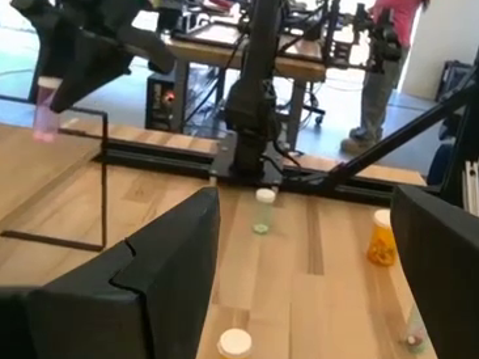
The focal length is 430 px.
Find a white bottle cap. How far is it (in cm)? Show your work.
Position in the image: (237, 341)
Edge pixels: (217, 344), (251, 344)
Size in pixels = 251 − 217 = 34 px
Actual size ≈ 2.8 cm
Distance = focal length × actual size / size in pixels = 430 × 2.8 / 34 = 35.4 cm
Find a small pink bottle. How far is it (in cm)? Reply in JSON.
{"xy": [47, 122], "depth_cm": 42.0}
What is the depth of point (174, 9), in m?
3.55
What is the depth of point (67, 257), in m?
0.51
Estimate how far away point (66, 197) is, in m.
0.63
